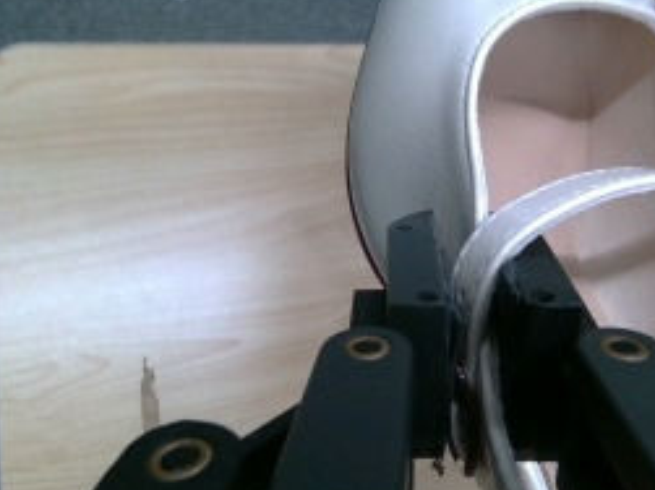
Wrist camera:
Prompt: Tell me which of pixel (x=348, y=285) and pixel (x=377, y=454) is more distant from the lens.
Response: pixel (x=348, y=285)

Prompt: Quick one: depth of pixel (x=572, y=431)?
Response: 7.4 cm

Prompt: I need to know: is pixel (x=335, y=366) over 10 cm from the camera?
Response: no

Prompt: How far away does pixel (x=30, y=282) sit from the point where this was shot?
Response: 33.8 cm

